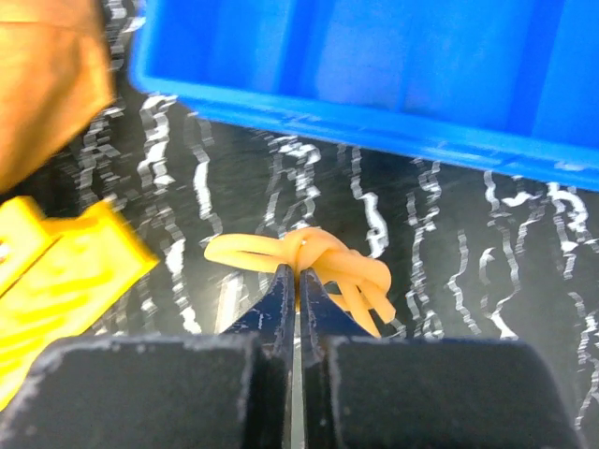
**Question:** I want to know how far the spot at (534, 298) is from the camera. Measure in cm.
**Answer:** Roughly 27.7 centimetres from the viewpoint.

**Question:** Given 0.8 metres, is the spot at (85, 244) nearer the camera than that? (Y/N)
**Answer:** Y

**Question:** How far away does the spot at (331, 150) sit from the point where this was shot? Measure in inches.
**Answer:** 11.9 inches or so.

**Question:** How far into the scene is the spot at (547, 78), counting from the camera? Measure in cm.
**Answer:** Looks like 24.6 centimetres.

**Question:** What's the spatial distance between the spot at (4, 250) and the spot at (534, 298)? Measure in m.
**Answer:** That's roughly 0.388 metres.

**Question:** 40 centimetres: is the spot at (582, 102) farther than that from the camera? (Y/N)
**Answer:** N

